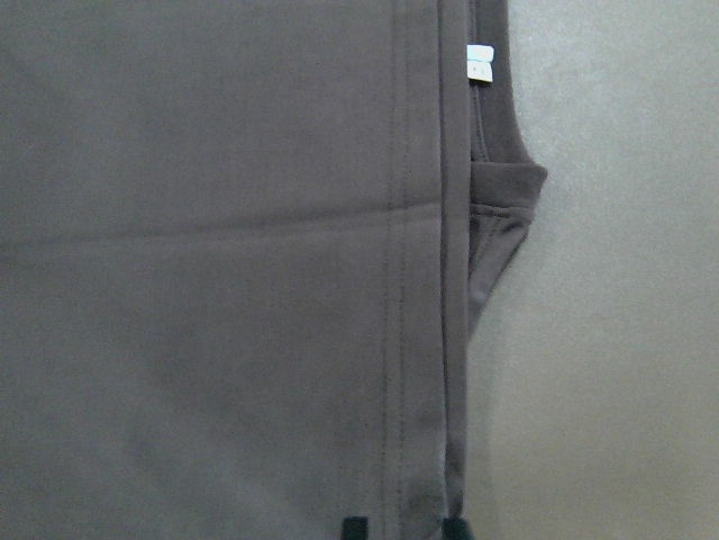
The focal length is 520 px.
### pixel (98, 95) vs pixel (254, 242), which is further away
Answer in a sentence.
Looking at pixel (98, 95) and pixel (254, 242), the one further back is pixel (98, 95).

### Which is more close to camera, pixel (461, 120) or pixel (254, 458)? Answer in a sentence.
Of pixel (461, 120) and pixel (254, 458), the lower depth value goes to pixel (254, 458).

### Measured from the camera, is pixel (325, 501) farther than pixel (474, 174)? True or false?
False.

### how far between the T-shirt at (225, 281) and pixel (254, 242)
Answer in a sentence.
A straight line from the T-shirt at (225, 281) to pixel (254, 242) would be 2.0 cm long.

